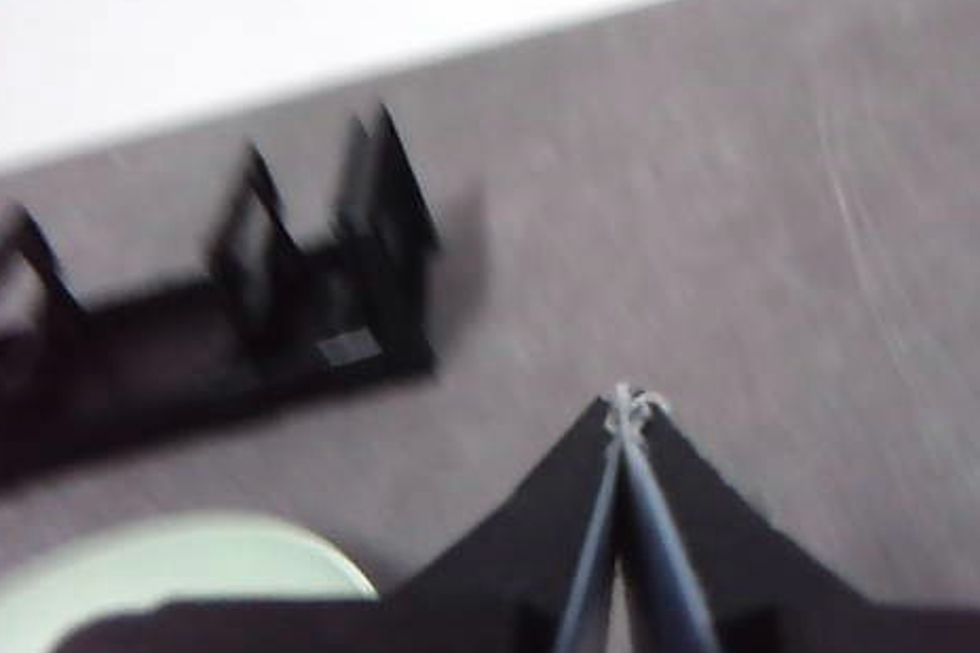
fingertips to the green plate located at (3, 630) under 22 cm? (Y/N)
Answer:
N.
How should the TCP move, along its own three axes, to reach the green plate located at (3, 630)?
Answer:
20.9 cm to the left, 16.4 cm down, 14.3 cm forward.
